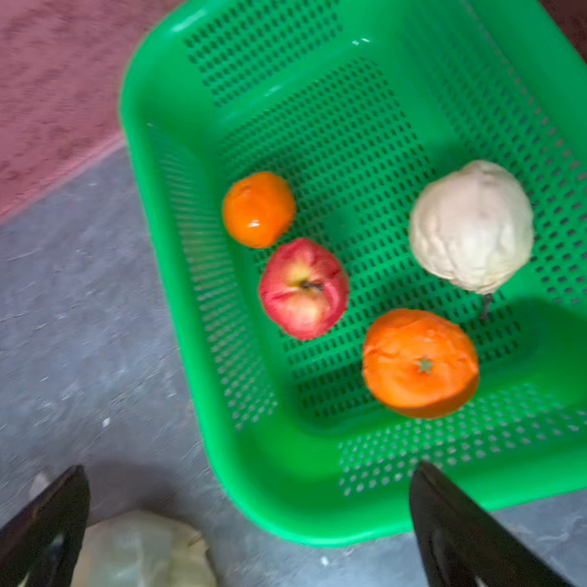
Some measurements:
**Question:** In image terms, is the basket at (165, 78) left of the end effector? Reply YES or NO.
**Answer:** YES

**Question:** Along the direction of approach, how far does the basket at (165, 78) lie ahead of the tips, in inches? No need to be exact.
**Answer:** about 11 in

